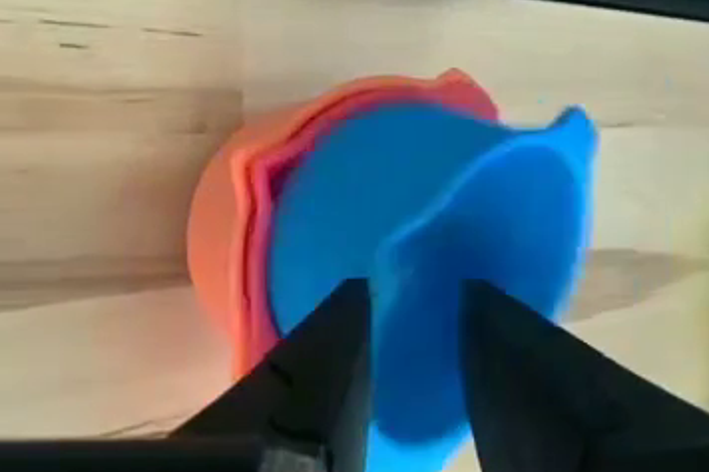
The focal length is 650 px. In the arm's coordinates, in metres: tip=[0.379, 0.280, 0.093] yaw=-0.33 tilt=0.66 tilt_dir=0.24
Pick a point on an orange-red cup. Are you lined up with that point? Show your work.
Orange-red cup: pixel (224, 232)
Going straight down, the gripper lands at: (209, 251)
Error right in the image ~ -0.012 m (measured parallel to the ground, though from here the point appears right of the landing spot)
Error up in the image ~ 0.008 m
Image right, in the arm's axes = (cos(yaw), sin(yaw)) = (cos(-0.33), sin(-0.33)) = (0.946, -0.324)
Image up, in the arm's axes = (-sin(yaw), cos(yaw)) = (0.324, 0.946)
Move = error right * image right + error up * image up = -0.012 * (0.946, -0.324) + 0.008 * (0.324, 0.946) = (-0.009, 0.011) m
Target = tip + move = (0.379, 0.280) + (-0.009, 0.011) = (0.370, 0.291) m
Distance to move = sqrt((-0.009)**2 + 0.011**2) = 0.014 m
Lined up (within 0.02 m)? 0.014 < 0.02, so yes
